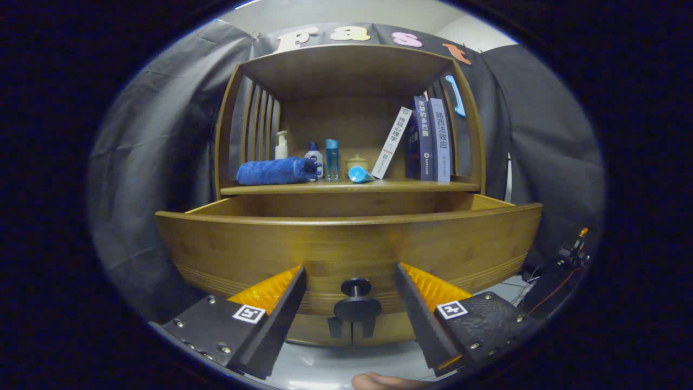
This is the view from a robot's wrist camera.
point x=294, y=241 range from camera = 14 cm.
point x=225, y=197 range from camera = 29 cm.
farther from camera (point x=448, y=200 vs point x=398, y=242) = Point x=448, y=200.
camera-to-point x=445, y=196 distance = 39 cm.
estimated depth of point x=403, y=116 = 43 cm.
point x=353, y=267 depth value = 14 cm.
